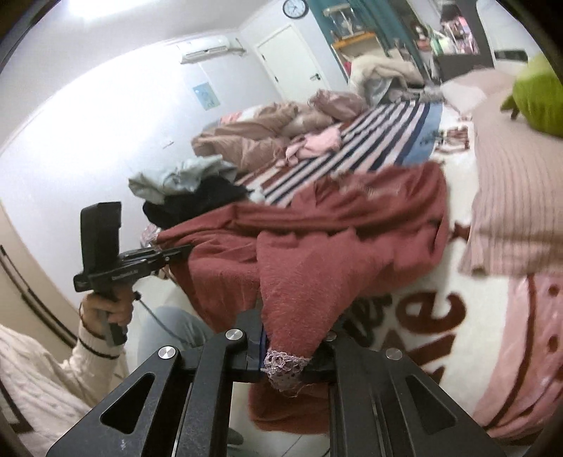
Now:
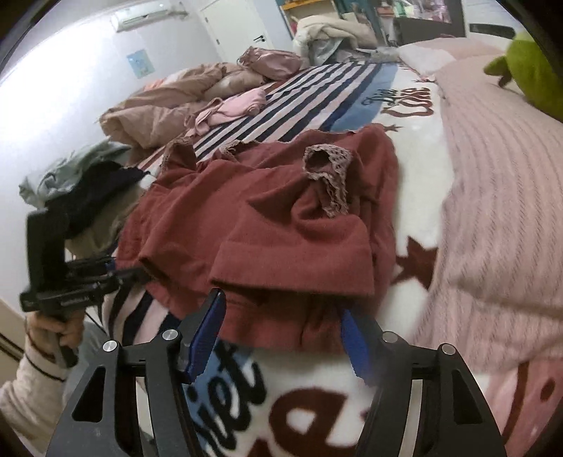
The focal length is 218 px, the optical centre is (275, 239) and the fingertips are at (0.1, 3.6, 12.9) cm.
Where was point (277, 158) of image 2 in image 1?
[373, 183]
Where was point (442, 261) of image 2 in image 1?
[473, 228]
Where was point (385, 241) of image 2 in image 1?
[442, 223]
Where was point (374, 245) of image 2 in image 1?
[436, 224]
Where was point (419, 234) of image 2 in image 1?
[461, 219]
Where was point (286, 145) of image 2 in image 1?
[374, 176]
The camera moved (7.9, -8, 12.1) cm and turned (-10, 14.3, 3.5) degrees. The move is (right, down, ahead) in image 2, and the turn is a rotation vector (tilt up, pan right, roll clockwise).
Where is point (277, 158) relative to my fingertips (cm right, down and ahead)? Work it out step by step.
Same point in image 1: (373, 183)
Lens distortion: too large to triangulate
Depth ~ 25.9 cm
Right of the camera ~ 0.2 cm
Down from the camera ~ -10.2 cm
Offset = (right, down, depth) - fingertips = (0.2, -10.2, 25.9) - (0.1, 3.6, 12.9) = (0.1, -13.8, 13.0) cm
Between the fingers? no
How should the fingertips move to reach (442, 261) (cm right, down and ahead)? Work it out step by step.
Same point in image 1: (473, 228)
Lens distortion: too large to triangulate
Depth ~ 11.7 cm
Right of the camera ~ 11.6 cm
Down from the camera ~ 1.5 cm
Offset = (right, down, depth) - fingertips = (11.6, 1.5, 11.7) - (0.1, 3.6, 12.9) = (11.5, -2.1, -1.2) cm
Between the fingers? no
